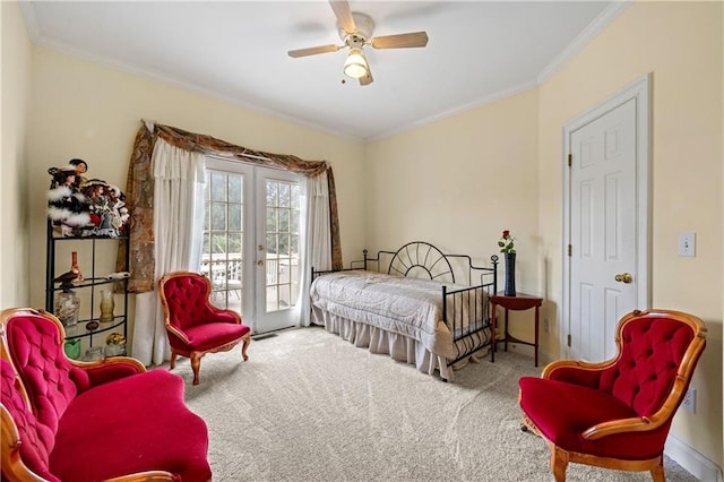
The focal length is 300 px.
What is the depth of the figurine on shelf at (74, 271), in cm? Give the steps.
Edges: (76, 251), (55, 283)
True size ≈ 28.7 cm
Apparent size = √((76 - 55)² + (283 - 251)²) = 38 px
Depth = focal length × true size / apparent size = 300 × 28.7 / 38 = 226.6 cm
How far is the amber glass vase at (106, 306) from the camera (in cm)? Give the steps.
Edges: (107, 289), (106, 322)
True size ≈ 28.0 cm
Apparent size = √((107 - 106)² + (322 - 289)²) = 33 px
Depth = focal length × true size / apparent size = 300 × 28.0 / 33 = 254.5 cm
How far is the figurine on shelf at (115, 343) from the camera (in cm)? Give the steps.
Edges: (115, 332), (115, 356)
True size ≈ 20.9 cm
Apparent size = 356 - 332 = 24 px
Depth = focal length × true size / apparent size = 300 × 20.9 / 24 = 261.2 cm
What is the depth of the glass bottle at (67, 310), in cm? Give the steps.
Edges: (67, 290), (67, 327)
True size ≈ 28.1 cm
Apparent size = 327 - 290 = 37 px
Depth = focal length × true size / apparent size = 300 × 28.1 / 37 = 227.8 cm
